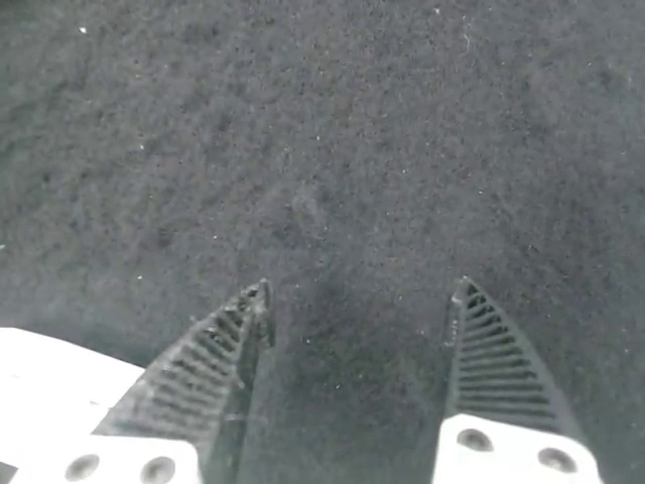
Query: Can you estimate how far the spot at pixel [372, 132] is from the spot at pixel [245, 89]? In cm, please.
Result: 4.6
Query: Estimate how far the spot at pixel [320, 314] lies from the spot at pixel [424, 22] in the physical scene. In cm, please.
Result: 11.3
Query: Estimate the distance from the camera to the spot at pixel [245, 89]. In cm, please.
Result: 15.7
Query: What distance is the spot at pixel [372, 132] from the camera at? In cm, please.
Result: 16.0
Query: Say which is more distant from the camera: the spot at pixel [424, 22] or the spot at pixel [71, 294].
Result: spot at pixel [424, 22]
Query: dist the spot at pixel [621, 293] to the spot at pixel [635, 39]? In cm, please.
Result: 10.2
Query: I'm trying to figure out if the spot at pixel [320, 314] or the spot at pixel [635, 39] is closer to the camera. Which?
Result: spot at pixel [320, 314]
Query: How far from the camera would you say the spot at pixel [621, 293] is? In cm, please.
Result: 16.4
